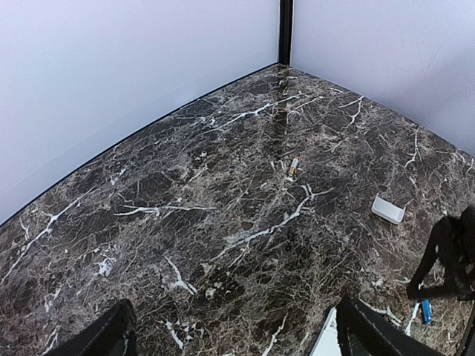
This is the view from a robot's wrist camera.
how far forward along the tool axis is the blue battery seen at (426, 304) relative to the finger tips The blue battery seen at (426, 304): 9.2cm.
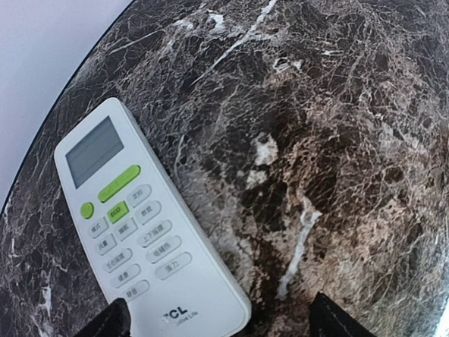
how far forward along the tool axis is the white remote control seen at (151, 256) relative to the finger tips The white remote control seen at (151, 256): 1.7cm.
